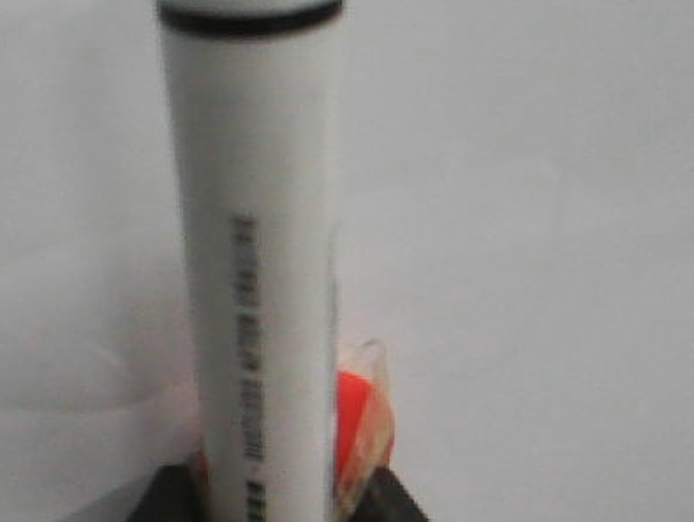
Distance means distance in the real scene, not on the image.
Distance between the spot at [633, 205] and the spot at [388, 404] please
Approximately 1.9 inches.
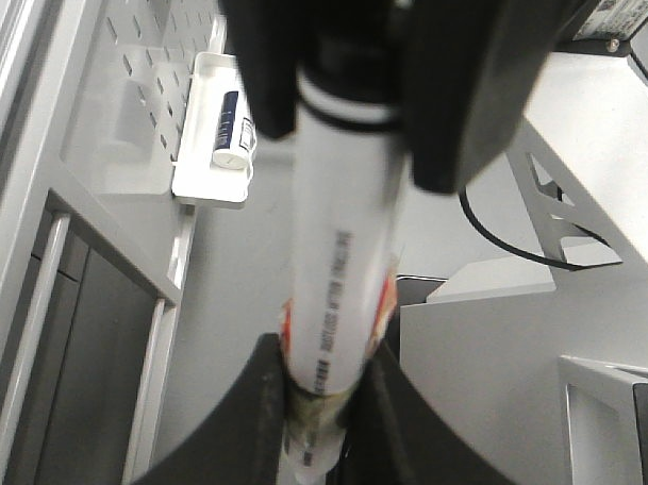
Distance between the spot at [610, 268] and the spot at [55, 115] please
Approximately 16.6 inches.
